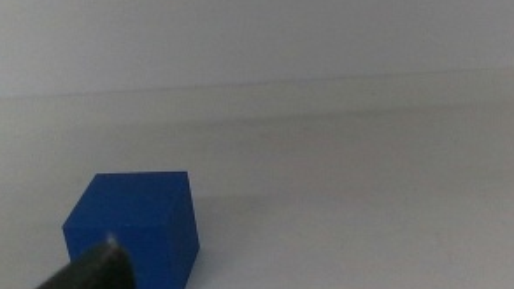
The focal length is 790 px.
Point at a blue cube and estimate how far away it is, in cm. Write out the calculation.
Pixel: (134, 207)
Opposite edges: (65, 239), (197, 239)
Apparent span = 197 - 65 = 132 px
Actual span ~ 6.8 cm
Depth = focal length * actual span / apparent span = 790 * 6.8 / 132 = 40.7 cm
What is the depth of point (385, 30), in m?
0.653
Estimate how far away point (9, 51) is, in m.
0.653
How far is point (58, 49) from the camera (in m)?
0.654
